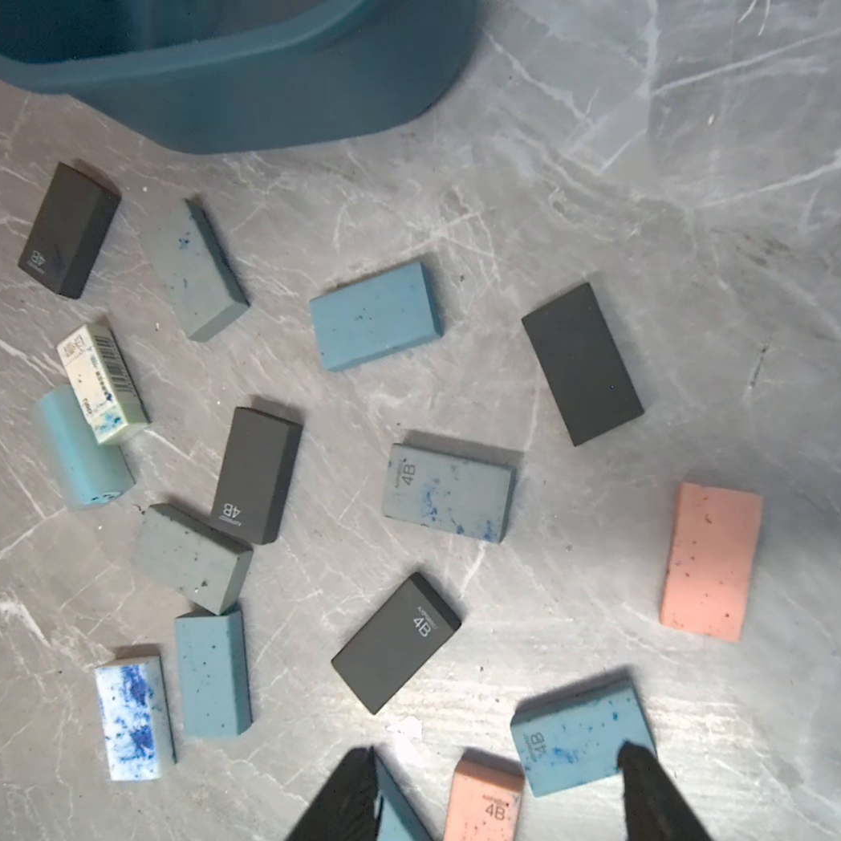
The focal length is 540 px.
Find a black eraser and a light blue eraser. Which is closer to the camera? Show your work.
Black eraser: pixel (79, 205), depth ≈ 21.6 cm
Light blue eraser: pixel (374, 318), depth ≈ 19.1 cm
Depths: 19.1 < 21.6
Closer: light blue eraser
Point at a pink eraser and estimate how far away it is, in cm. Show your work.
Position in the image: (717, 516)
Endpoints: (699, 633), (722, 488)
Size in pixels = √((722 - 699)² + (633 - 488)²) = 147 px
True size ≈ 4.4 cm
Distance = focal length · true size / size in pixels = 540 · 4.4 / 147 = 16.2 cm
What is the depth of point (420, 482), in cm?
18.9
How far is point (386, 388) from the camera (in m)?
0.202
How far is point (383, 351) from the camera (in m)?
0.192
